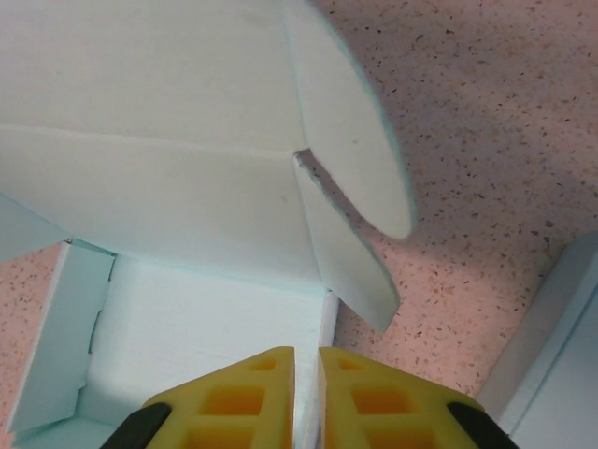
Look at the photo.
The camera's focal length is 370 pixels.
Q1. Tell me the distance between the camera and the point at x=564, y=93. Give it in cm. Digits only.
A1. 21.1

Q2. Tell me the distance between the camera and the point at x=417, y=51. Give it in cm. Digits only.
A2. 23.3

Q3. Tell me the distance between the camera and the point at x=61, y=292. Give it in cm. Digits only.
A3. 20.7

Q4. Tell me the distance between the camera and the point at x=476, y=80. Give it in cm. Digits only.
A4. 22.2

Q5. Tell me the distance between the camera and the point at x=106, y=359. Give it in cm. Digits only.
A5. 22.6

Q6. Tell me the distance between the camera and the point at x=16, y=30. Give it in cm. Digits only.
A6. 8.1

Q7. Distance of the point at x=140, y=366 from the lens? Give it in cm. Digits only.
A7. 22.1

